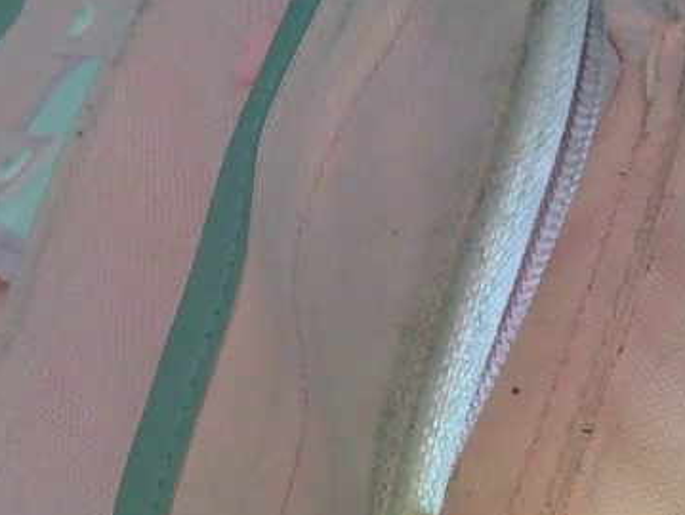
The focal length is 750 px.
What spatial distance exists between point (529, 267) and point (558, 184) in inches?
0.40

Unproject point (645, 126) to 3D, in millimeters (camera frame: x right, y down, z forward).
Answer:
(43, -19, 105)

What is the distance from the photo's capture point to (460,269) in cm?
8.1

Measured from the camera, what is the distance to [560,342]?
96 millimetres

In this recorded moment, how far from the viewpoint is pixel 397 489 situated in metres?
0.08

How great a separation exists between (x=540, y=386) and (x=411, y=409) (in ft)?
0.08

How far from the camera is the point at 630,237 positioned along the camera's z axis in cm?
9.9

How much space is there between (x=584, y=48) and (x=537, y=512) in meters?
0.06

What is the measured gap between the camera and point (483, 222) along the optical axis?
0.08m

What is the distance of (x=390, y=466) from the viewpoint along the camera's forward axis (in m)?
0.08

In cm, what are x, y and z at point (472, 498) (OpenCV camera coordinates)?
(1.6, 2.9, 8.9)

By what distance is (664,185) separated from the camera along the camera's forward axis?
10.1cm

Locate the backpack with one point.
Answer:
[254,319]

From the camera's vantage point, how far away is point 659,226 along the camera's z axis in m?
0.10
